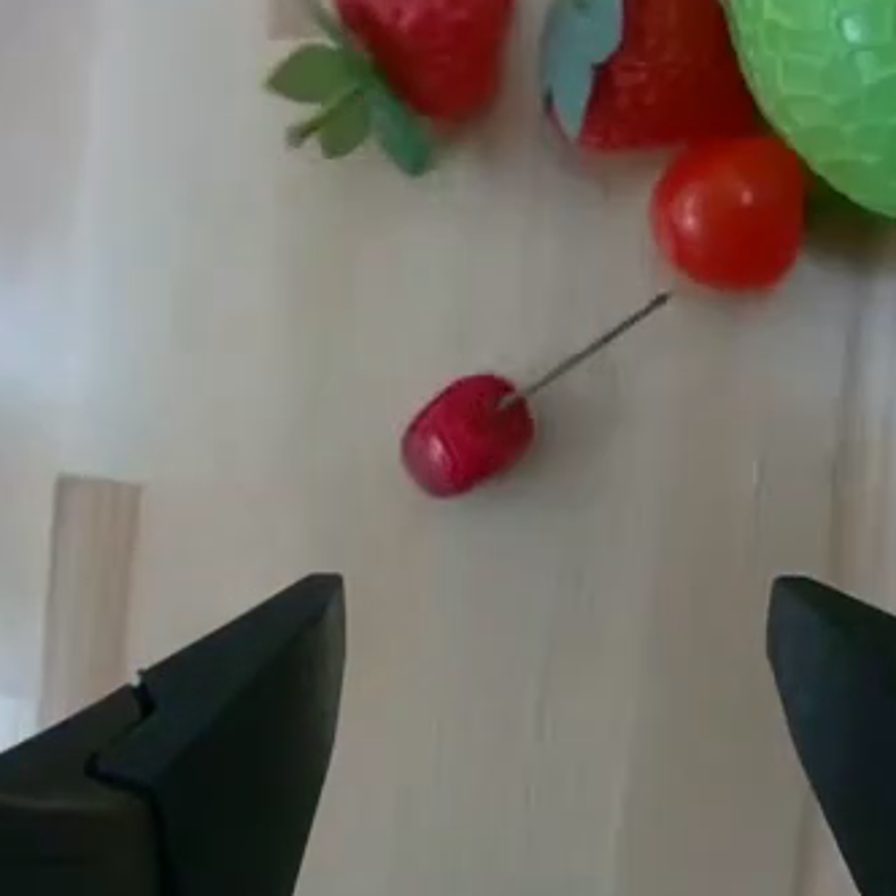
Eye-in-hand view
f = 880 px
Q: How far is the red tomato at (732, 184) from where the picture was taken in cm?
A: approx. 13.9 cm
Q: Hey, how wide's the red cherry at (468, 435) in cm?
A: approx. 2.4 cm
Q: For a two-finger grasp, how wide is the red tomato at (732, 184) in cm?
A: approx. 2.4 cm
Q: Estimate the camera's range to the red cherry at (468, 435). [cm]
A: approx. 15.5 cm
